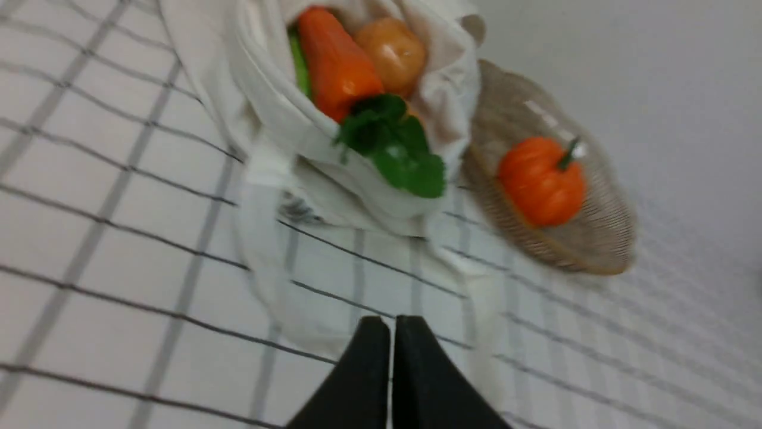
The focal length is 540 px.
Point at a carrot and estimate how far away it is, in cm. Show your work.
Position in the image: (345, 81)
Endpoints: (309, 76), (355, 43)
Apparent size = √((355 - 309)² + (76 - 43)²) = 57 px
True size ≈ 3.2 cm
Depth = focal length × true size / apparent size = 540 × 3.2 / 57 = 30.3 cm
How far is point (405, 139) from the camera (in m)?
0.261
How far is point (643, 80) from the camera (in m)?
0.622
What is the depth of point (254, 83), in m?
0.289
